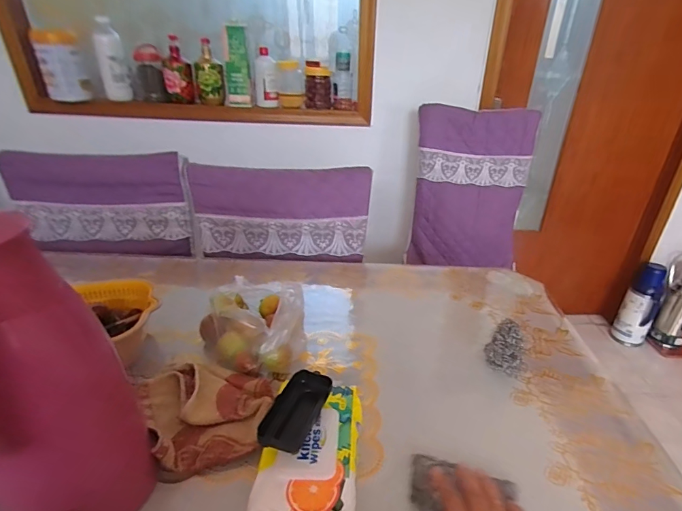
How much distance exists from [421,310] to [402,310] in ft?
0.127

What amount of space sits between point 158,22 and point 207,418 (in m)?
1.347

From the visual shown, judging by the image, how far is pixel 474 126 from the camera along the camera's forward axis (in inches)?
50.79

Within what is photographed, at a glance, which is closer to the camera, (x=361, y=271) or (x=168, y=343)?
(x=168, y=343)

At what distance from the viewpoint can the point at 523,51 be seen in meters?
1.383

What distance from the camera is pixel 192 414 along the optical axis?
0.507 meters

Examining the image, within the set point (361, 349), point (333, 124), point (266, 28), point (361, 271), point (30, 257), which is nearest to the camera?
point (30, 257)

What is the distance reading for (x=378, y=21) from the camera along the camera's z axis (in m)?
1.299

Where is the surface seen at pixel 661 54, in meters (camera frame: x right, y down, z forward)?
(1.134, -0.709, 1.393)

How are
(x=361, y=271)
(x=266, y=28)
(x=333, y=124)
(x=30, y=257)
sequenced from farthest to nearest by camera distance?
(x=333, y=124)
(x=266, y=28)
(x=361, y=271)
(x=30, y=257)

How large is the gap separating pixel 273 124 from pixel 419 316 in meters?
1.010

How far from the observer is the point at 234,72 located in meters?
1.367

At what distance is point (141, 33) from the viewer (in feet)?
4.545

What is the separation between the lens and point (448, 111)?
1.276m

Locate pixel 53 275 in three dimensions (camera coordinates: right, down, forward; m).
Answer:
(-0.232, 0.018, 0.345)

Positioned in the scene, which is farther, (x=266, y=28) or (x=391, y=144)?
(x=391, y=144)

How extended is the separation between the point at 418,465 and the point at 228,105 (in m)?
1.303

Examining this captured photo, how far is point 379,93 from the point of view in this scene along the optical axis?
1.402 m

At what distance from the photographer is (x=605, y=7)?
136.0 cm

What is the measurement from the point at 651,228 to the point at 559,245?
1.198ft

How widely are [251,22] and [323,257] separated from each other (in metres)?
0.830

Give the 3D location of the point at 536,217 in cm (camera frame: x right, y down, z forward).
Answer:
(84.7, -15.9, 169.6)

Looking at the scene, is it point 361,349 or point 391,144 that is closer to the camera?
point 361,349
